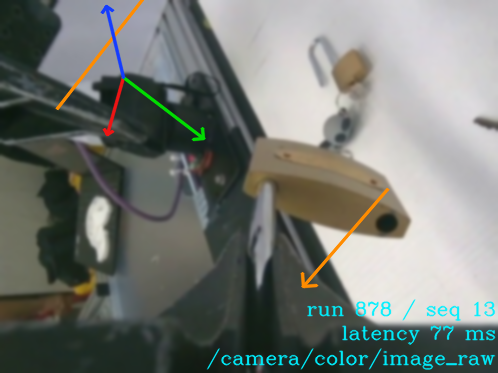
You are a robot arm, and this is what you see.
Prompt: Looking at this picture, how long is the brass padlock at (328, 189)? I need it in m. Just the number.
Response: 0.063

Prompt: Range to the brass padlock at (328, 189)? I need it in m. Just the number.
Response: 0.159

